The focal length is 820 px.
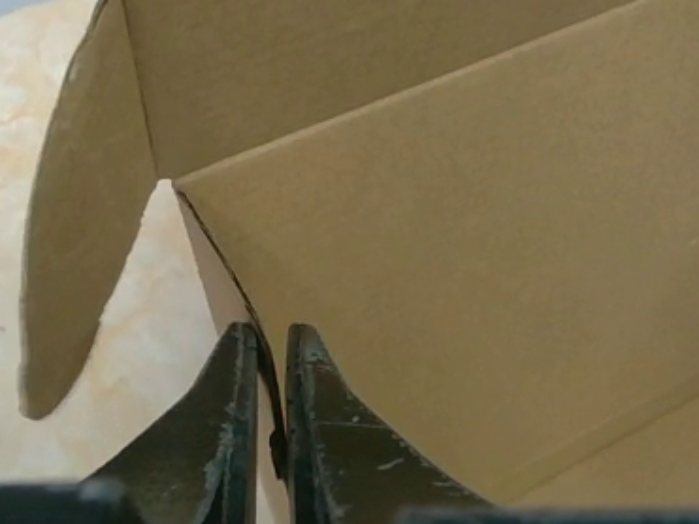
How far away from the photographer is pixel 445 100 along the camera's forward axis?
177 mm

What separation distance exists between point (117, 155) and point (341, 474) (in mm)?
79

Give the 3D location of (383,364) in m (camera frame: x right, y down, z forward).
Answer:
(0.009, 0.029, 0.232)

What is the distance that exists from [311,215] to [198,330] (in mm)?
216

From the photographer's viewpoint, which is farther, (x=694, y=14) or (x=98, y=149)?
(x=694, y=14)

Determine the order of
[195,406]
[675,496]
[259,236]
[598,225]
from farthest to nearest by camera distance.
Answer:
[675,496] > [598,225] > [259,236] > [195,406]

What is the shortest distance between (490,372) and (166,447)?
19.2 centimetres

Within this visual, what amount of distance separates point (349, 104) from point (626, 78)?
0.266ft

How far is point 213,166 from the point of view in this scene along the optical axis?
0.509 feet

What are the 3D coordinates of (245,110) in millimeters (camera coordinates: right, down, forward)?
(-20, -28, 150)

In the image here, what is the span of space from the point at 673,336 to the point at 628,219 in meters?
0.093

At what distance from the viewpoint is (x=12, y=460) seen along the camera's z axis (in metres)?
0.345

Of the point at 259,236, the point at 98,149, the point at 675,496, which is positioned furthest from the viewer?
the point at 675,496

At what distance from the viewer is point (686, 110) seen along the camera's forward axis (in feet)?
0.744

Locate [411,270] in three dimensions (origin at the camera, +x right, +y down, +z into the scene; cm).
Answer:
(1.5, 0.2, 21.1)

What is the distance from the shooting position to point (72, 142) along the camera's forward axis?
126mm

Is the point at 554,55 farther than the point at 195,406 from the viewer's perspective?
Yes

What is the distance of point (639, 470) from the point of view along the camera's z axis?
379mm

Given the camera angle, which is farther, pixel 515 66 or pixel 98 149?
pixel 515 66

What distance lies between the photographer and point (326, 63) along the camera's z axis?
15.3 centimetres

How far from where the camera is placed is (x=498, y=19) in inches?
6.68

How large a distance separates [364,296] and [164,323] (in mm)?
196

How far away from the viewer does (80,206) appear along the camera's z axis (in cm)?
13.6
